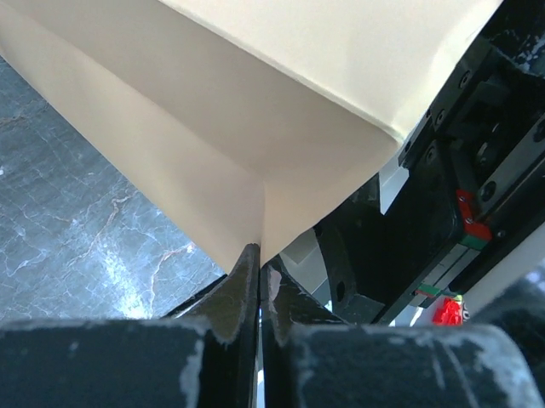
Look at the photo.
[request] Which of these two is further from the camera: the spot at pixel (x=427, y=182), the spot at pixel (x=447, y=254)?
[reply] The spot at pixel (x=427, y=182)
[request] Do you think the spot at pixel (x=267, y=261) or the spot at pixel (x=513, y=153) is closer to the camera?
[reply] The spot at pixel (x=513, y=153)
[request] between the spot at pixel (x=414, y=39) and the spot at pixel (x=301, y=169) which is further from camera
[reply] The spot at pixel (x=301, y=169)
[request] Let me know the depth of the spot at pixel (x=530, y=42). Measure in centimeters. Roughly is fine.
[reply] 7 cm
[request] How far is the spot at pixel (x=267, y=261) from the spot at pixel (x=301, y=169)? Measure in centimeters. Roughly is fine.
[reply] 4 cm
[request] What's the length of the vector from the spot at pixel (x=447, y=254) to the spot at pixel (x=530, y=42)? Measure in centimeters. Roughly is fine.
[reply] 6 cm
